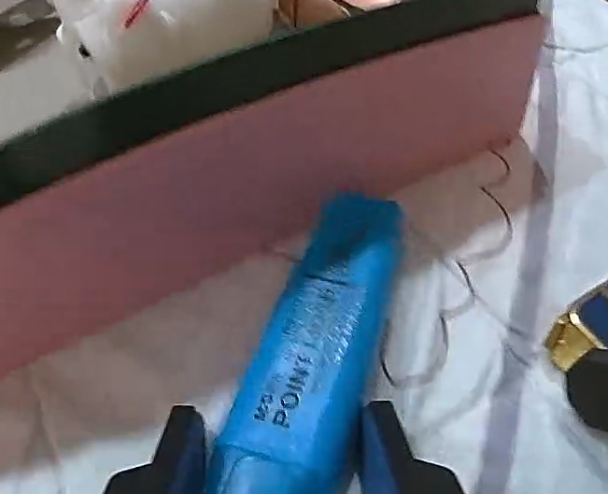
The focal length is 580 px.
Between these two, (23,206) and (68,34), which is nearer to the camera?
(23,206)

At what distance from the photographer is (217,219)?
0.134m

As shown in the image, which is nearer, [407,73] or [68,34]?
[407,73]

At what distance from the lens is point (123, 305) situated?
0.440ft

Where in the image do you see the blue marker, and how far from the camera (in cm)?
(304, 400), 11.1 cm

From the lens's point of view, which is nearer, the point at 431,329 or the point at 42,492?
the point at 42,492

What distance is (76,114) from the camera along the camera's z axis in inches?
3.89

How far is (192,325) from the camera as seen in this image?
13.7 centimetres

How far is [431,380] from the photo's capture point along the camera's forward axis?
4.94 inches

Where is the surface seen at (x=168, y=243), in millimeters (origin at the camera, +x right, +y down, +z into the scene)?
(-31, -1, 130)

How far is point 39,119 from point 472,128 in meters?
0.147

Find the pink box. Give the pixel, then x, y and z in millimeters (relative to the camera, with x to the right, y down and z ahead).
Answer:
(104, 260), at (-44, 3, 122)

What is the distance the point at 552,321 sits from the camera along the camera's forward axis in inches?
5.25

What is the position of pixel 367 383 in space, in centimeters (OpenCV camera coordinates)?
(1.4, 2.9, 11.9)

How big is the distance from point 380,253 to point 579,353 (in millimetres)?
52

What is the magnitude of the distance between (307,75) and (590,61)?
15.4 centimetres

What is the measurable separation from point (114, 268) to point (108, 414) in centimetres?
3.3

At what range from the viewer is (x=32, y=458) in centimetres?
11.3

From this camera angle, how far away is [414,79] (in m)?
0.139
